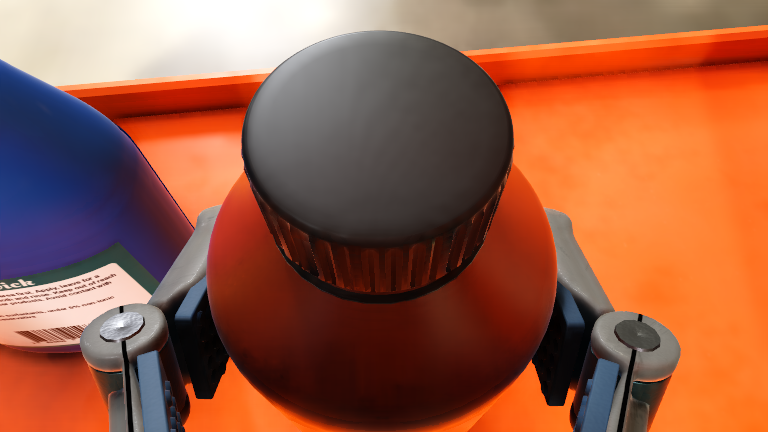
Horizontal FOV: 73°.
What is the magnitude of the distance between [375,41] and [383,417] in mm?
61

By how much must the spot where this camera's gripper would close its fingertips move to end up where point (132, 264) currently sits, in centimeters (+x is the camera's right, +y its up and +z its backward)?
(-8.8, -0.5, -4.9)

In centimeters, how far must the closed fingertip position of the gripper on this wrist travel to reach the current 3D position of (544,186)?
17.4

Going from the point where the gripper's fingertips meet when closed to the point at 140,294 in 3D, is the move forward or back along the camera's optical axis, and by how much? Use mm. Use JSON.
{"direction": "forward", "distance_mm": 65}

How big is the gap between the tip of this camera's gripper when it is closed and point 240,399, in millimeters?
133

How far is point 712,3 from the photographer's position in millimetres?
575

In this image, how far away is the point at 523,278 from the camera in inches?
3.64

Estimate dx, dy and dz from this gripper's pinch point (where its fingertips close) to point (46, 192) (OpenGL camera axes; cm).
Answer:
(-9.4, 1.9, -1.1)

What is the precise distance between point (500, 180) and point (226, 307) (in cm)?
5.5

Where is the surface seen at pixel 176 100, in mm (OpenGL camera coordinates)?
(-120, 67, -303)

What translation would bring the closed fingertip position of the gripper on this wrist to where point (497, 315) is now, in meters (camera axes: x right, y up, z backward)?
(0.019, -0.004, 0.048)

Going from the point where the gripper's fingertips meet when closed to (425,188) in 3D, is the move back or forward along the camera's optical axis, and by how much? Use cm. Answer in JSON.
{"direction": "back", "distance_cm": 6.8}

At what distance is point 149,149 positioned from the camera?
0.298 m

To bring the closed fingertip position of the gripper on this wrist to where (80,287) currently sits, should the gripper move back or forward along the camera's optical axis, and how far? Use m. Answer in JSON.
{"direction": "forward", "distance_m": 0.045}

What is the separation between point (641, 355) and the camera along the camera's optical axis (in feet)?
0.300

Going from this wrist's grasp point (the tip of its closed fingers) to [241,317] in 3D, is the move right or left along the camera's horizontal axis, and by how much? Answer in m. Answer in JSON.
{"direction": "left", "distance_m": 0.025}

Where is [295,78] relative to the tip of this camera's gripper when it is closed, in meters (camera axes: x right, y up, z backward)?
(-0.013, 0.033, 0.059)

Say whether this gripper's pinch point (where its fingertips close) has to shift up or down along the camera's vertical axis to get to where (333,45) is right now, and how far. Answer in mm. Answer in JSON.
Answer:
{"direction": "up", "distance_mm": 39}

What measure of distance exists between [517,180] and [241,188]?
0.180 ft

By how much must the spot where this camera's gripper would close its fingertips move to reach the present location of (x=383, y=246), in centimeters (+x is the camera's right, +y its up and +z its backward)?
(0.0, 0.9, 7.2)
